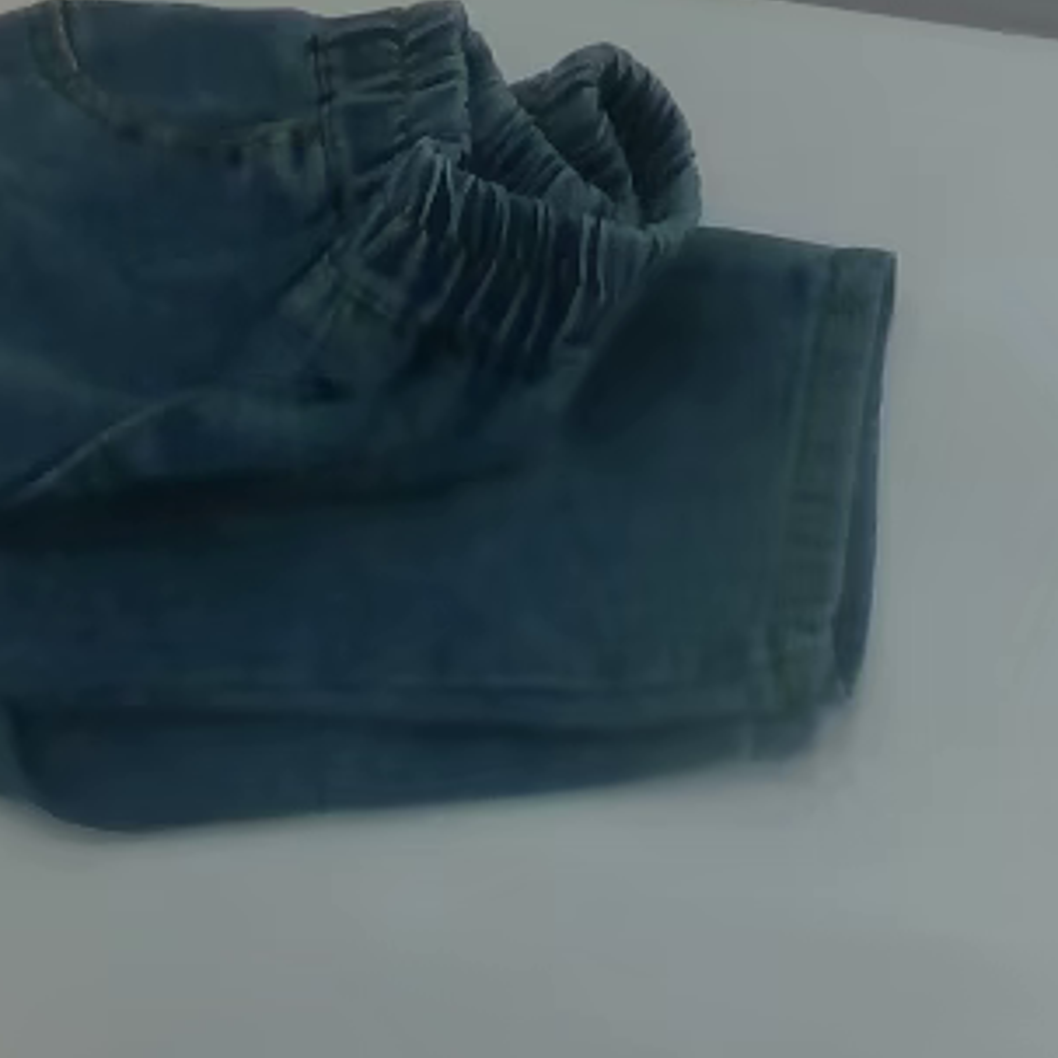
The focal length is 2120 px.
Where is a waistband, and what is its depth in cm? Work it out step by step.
Pixel: (511, 211)
Opposite edges: (343, 188), (696, 188)
Span in the image = 696 - 343 = 353 px
Physical span ≈ 9.9 cm
Distance = focal length × physical span / span in the image = 2120 × 9.9 / 353 = 59.5 cm
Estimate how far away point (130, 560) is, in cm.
54.2
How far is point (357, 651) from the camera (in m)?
0.541
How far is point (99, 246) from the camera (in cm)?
59.6
